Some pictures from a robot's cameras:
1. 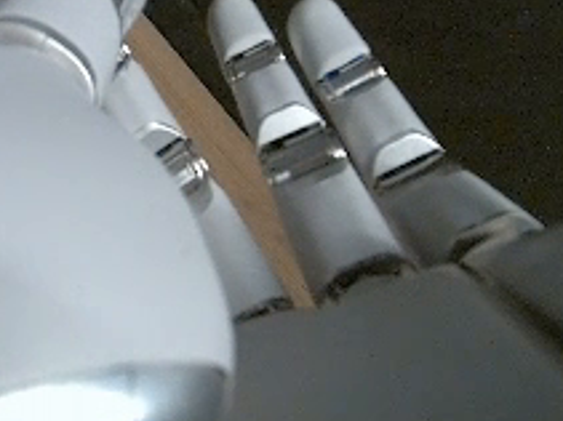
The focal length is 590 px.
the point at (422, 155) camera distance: 122 millimeters
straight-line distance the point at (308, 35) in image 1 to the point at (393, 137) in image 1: 38 millimeters
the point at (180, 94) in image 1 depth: 664 millimeters
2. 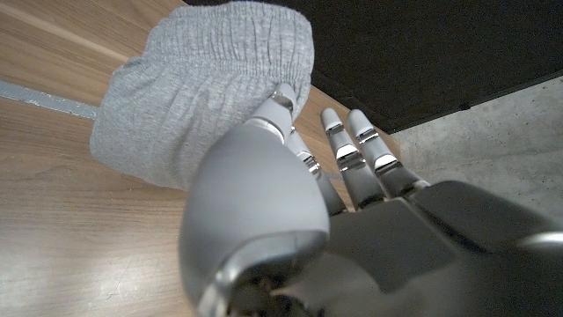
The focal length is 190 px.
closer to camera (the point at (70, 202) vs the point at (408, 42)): The point at (70, 202)
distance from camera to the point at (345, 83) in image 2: 591 millimeters
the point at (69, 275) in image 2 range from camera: 238 millimeters
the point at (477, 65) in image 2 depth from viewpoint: 497 millimeters
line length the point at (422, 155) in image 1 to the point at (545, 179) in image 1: 699 millimeters
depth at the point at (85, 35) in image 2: 294 millimeters
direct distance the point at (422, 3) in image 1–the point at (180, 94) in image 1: 249 millimeters
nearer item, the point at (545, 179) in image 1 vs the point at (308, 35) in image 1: The point at (308, 35) in image 1
